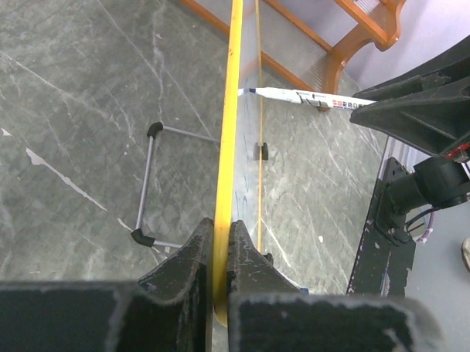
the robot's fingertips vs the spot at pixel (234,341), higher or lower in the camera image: higher
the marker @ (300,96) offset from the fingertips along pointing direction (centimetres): 13.6
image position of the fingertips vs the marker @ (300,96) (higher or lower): lower
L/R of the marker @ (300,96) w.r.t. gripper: right
